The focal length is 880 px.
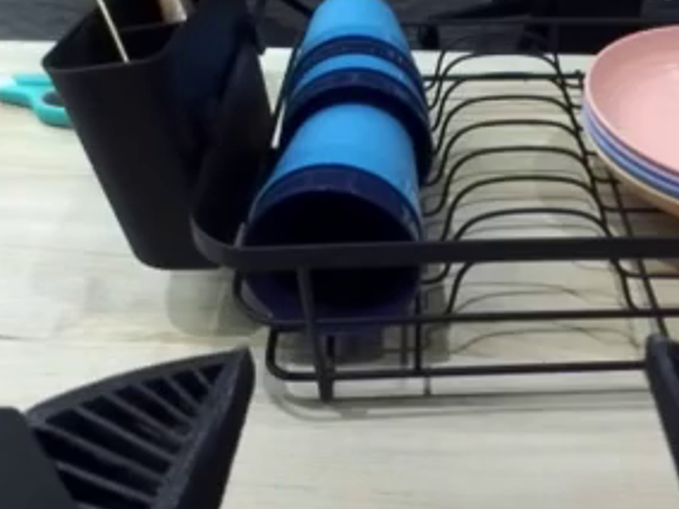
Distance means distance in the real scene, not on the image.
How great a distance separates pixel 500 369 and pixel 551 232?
0.12m

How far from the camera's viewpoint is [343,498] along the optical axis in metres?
0.34

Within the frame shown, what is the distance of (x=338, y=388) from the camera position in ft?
1.28

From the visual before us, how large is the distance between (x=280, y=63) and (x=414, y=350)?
329mm

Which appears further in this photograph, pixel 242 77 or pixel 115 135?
pixel 242 77

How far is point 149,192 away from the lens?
0.37 metres

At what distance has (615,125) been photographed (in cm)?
47.1

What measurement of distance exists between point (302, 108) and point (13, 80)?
0.984 feet

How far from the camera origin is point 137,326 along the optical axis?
1.425 ft

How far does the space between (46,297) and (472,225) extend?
0.22 metres

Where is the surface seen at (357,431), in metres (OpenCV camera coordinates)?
(0.008, 0.075, 0.371)

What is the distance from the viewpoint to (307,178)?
0.35 m

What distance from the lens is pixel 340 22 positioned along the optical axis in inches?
19.02

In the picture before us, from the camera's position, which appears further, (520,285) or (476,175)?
(476,175)

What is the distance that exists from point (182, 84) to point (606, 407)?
0.22 m

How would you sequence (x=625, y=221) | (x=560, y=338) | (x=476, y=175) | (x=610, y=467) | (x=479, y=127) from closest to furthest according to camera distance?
(x=610, y=467)
(x=560, y=338)
(x=625, y=221)
(x=476, y=175)
(x=479, y=127)

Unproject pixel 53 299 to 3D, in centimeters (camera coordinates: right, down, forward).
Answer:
(-14.1, 2.3, 45.4)

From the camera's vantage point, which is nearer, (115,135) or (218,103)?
(115,135)

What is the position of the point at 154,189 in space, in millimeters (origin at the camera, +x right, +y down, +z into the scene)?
(-75, -26, 372)

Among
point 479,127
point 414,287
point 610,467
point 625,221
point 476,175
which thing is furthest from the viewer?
point 479,127

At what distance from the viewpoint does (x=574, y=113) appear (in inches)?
22.41

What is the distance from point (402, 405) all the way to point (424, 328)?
50 mm

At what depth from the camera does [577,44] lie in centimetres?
247.0
